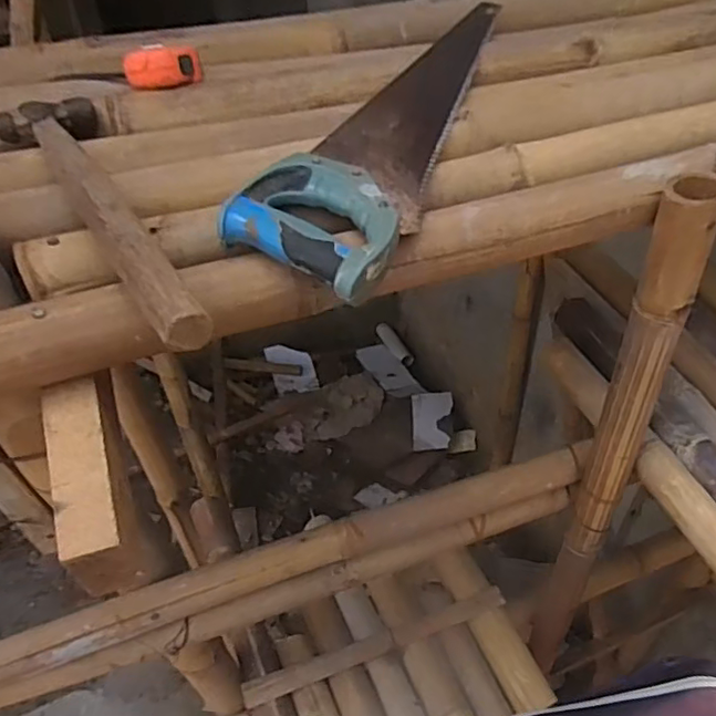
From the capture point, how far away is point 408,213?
0.520 m

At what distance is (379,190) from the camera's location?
52.5 centimetres

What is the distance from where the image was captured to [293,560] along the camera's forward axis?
0.733 m

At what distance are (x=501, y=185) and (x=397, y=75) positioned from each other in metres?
0.188

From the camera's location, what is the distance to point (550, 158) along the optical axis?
606 millimetres

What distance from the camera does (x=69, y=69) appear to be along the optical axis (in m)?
0.726

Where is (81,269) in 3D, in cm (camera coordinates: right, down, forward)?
(-20.6, -5.9, 53.0)

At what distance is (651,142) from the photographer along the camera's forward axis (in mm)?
626

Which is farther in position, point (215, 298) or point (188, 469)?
point (188, 469)

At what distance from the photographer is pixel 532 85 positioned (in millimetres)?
686

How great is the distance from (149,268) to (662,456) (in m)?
0.616

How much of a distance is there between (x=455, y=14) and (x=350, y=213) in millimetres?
448

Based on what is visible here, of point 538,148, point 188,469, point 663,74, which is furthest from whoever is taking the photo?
point 188,469

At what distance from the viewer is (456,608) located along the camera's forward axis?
41.06 inches

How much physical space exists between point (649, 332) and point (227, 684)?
0.791m

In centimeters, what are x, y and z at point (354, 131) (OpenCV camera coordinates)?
(0.1, -18.7, 61.2)

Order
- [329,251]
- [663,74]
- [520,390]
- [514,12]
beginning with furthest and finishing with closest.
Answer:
[520,390] → [514,12] → [663,74] → [329,251]

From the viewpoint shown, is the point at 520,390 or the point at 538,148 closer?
the point at 538,148

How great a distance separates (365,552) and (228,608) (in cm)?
17.6

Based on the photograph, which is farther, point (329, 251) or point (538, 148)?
point (538, 148)

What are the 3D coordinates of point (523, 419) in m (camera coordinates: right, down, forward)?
(0.709, 0.277, 2.694)

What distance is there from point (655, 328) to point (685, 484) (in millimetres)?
224

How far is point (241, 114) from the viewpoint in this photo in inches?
26.42
